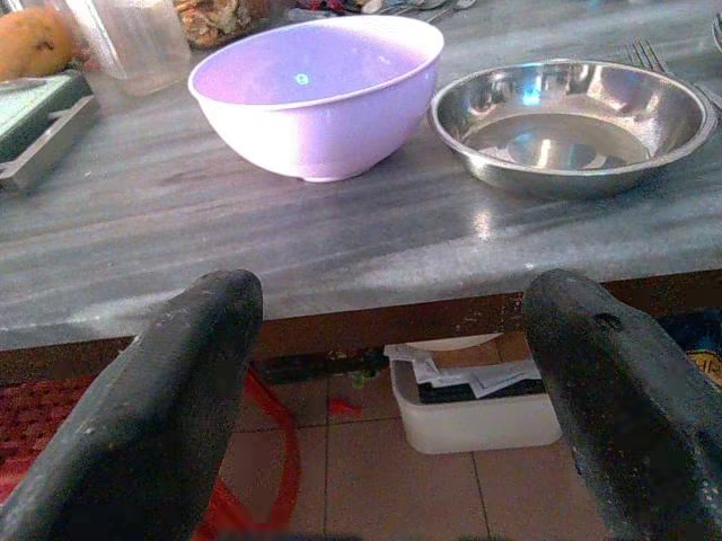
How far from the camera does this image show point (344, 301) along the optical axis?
21.0cm

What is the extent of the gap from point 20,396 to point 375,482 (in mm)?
579

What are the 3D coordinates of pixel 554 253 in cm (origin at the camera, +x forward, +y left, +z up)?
(20.4, -8.4, 0.7)

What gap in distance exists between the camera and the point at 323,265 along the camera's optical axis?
0.216 m

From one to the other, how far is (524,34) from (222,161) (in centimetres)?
30.5

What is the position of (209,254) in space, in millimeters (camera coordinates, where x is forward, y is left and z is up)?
(234, 81, 8)

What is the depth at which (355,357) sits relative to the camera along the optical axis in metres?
0.987

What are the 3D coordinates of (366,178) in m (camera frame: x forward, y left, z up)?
(0.265, 0.000, 0.053)

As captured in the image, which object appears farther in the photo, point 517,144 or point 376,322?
point 517,144

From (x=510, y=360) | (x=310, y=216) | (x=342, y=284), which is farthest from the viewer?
(x=510, y=360)

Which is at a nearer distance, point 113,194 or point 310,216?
point 310,216

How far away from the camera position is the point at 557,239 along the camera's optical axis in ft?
0.688

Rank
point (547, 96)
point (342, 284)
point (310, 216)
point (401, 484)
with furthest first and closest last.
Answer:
point (401, 484) → point (547, 96) → point (310, 216) → point (342, 284)

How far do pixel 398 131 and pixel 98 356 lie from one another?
7.55 inches

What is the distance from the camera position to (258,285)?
0.336ft

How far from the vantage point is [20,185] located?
0.304 metres

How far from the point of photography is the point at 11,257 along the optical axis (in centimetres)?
25.6

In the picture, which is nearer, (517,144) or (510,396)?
(517,144)

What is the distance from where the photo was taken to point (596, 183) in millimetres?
201

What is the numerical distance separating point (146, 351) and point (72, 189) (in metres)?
0.301

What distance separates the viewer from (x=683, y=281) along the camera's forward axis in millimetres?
207

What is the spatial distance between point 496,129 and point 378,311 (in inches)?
5.49

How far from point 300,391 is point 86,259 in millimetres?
782
